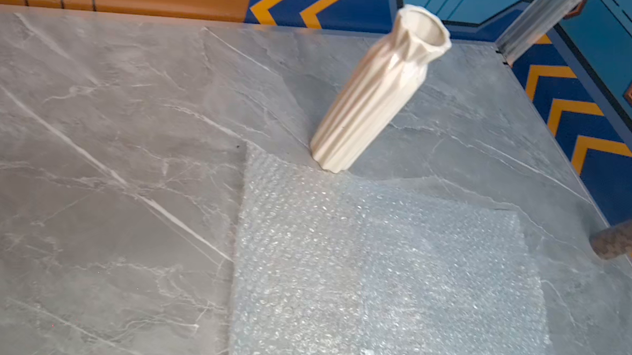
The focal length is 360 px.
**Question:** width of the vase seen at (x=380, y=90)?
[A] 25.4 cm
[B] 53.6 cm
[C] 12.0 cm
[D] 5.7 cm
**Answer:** D

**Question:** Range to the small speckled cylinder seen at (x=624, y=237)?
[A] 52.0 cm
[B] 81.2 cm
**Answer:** A

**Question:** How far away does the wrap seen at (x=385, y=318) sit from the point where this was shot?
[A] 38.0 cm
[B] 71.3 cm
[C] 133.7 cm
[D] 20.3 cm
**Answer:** A

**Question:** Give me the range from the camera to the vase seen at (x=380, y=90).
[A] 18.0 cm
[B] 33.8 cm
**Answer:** B

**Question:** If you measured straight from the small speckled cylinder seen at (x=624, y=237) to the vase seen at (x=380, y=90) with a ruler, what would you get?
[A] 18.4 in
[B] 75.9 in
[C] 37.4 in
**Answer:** A

